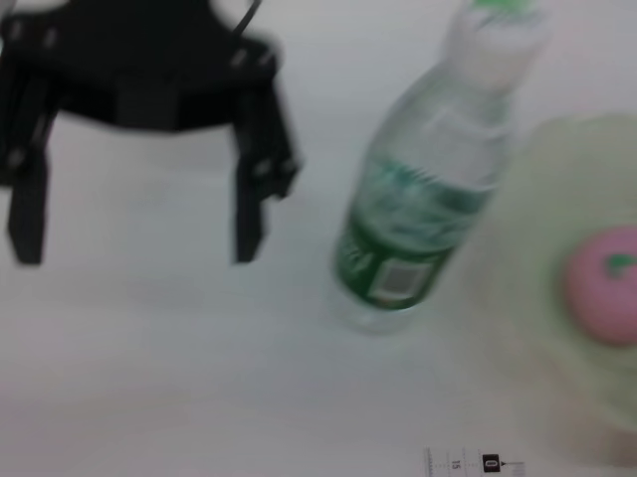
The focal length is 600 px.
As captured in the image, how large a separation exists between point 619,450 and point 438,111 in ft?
0.720

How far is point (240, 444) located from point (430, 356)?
0.113 metres

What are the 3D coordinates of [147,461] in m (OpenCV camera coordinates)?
(-0.081, 0.101, 0.277)

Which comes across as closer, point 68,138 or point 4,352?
point 4,352

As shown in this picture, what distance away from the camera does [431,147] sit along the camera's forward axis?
234 mm

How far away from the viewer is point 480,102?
8.72 inches

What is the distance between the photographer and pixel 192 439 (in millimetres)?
286

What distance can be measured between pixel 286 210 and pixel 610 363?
0.208 metres

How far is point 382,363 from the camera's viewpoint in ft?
1.066

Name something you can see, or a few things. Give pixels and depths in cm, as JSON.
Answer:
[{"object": "bottle", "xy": [418, 209], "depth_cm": 25.2}]

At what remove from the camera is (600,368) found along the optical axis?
347 mm

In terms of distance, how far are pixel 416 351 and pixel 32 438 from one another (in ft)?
0.634

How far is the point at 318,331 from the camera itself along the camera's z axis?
328 millimetres

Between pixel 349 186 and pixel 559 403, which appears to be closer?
pixel 559 403

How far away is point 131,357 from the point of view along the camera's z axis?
30.2 cm

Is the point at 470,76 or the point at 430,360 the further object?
the point at 430,360

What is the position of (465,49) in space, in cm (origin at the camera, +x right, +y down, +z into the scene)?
(4.9, -6.6, 21.0)

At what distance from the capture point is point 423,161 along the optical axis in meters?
0.237
